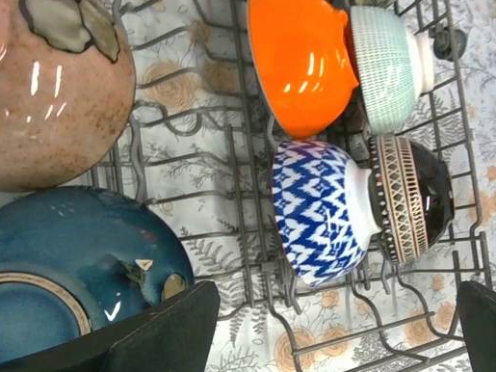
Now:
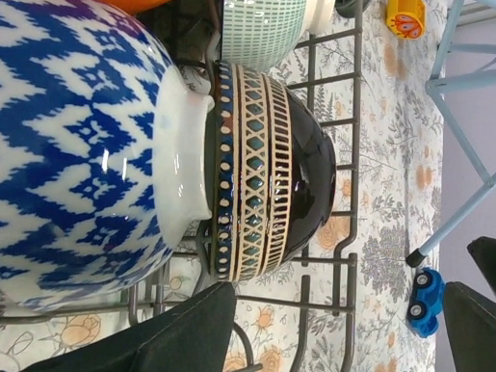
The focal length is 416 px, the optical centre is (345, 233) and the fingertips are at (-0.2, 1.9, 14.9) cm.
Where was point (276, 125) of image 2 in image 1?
[406, 172]
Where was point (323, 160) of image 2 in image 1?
[441, 178]
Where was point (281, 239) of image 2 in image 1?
[423, 234]
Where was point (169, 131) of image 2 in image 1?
[352, 197]
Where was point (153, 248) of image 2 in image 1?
[356, 252]
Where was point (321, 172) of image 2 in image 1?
[442, 186]
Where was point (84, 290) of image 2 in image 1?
[330, 276]
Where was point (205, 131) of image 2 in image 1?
[368, 189]
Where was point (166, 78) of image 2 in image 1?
[346, 170]
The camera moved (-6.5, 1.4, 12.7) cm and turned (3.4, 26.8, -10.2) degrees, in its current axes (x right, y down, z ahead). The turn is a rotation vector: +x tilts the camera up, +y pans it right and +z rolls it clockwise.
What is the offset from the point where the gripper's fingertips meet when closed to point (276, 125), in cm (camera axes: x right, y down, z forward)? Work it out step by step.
Same point in image 1: (406, 172)
Lens distortion: small
With the camera's turn undone = (406, 172) rotated by (-3.4, -26.8, 10.2) degrees = (216, 190)
Shift in y = 190 - 125 = 65 px
Pixels from centre = 190 - 233 = -43 px
Depth = (focal length * move down - pixels from centre * move ahead) / shift = (416 * 1.4 - (-43) * 12.7) / 65 = (582.4 - (-546.1)) / 65 = 1128.5 / 65 = 17.4 cm
Right of the camera = (x - centre x) * depth / focal length = (276 - 345) * 17.4 / 416 = -2.9 cm
Down from the camera = (y - centre y) * depth / focal length = (125 - 233) * 17.4 / 416 = -4.5 cm
Offset = (right, down, depth) - fingertips = (-2.9, -4.5, 17.4) - (-0.2, 1.9, 14.9) = (-2.7, -6.4, 2.5) cm
Would the fingertips close on that exact spot? no
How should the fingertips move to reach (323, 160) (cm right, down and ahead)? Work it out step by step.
Same point in image 1: (441, 178)
Lens distortion: small
With the camera's turn undone = (441, 178) rotated by (-3.4, -26.8, 10.2) degrees = (250, 204)
Shift in x = 250 - 323 = -73 px
Pixels from centre = 250 - 345 = -95 px
Depth = (focal length * move right - pixels from centre * move ahead) / shift = (416 * (-6.5) - (-95) * 12.7) / (-73) = (-2704 - (-1206.5)) / (-73) = -1497.5 / (-73) = 20.5 cm
Right of the camera = (x - centre x) * depth / focal length = (323 - 345) * 20.5 / 416 = -1.1 cm
Down from the camera = (y - centre y) * depth / focal length = (160 - 233) * 20.5 / 416 = -3.6 cm
Offset = (right, down, depth) - fingertips = (-1.1, -3.6, 20.5) - (-0.2, 1.9, 14.9) = (-0.9, -5.5, 5.6) cm
Would the fingertips close on that exact spot? no
